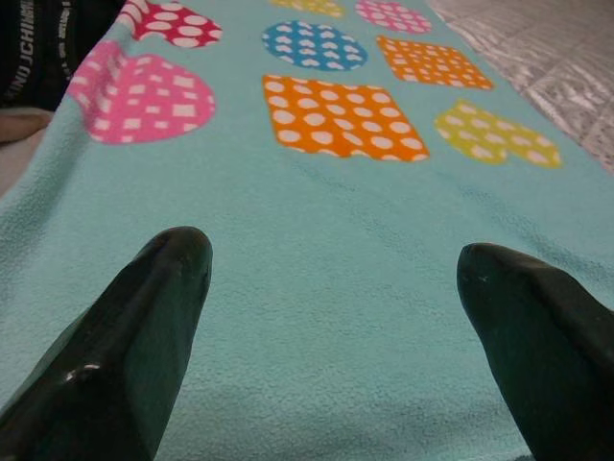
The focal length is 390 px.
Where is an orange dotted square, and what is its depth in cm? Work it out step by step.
Location: (343, 116)
Edges: (270, 112), (415, 128)
Size in the image = √((415 - 270)² + (128 - 112)²) = 146 px
Actual size ≈ 13.7 cm
Depth = focal length · actual size / size in the image = 390 · 13.7 / 146 = 36.6 cm
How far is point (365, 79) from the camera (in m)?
0.435
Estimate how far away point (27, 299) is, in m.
0.180
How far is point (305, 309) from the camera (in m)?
0.204
